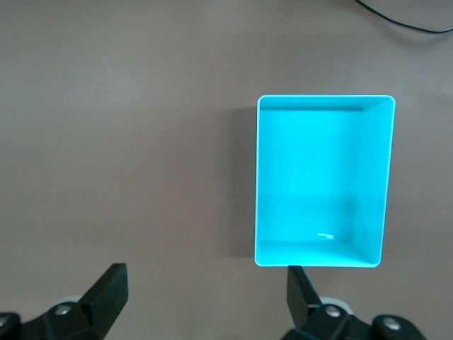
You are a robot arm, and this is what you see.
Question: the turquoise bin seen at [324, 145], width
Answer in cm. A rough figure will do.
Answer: 25 centimetres

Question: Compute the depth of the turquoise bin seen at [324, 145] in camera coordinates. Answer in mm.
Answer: 587 millimetres

